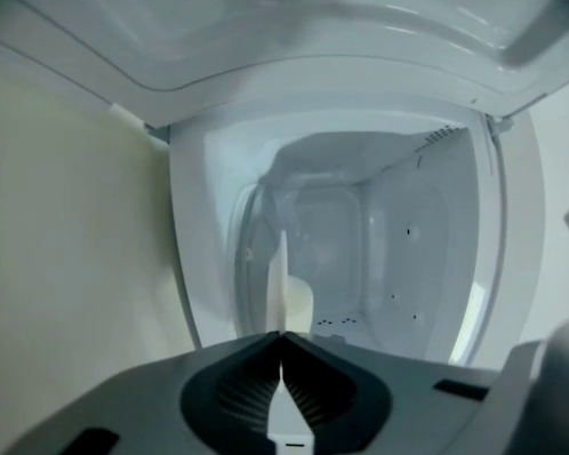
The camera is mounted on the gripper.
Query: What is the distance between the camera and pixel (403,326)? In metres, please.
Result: 0.181 m
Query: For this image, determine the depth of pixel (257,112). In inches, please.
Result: 3.4 in
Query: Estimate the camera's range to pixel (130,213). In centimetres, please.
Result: 9.4 cm
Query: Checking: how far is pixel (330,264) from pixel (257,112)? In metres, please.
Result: 0.295 m
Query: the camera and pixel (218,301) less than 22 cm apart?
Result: yes
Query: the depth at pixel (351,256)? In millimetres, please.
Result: 323 mm
